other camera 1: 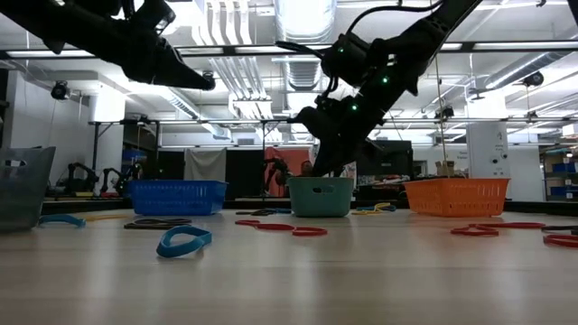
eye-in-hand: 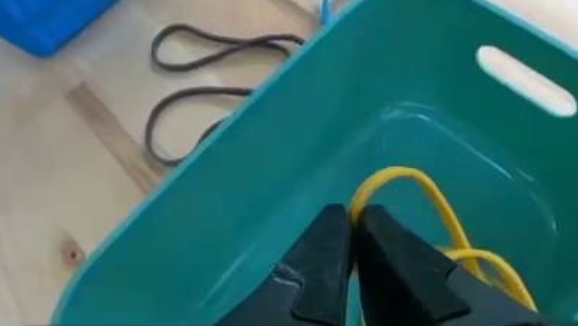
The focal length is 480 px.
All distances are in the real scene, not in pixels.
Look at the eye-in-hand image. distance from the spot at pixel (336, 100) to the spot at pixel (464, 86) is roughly 4 cm
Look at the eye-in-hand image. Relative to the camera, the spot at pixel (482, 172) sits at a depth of 17 cm.
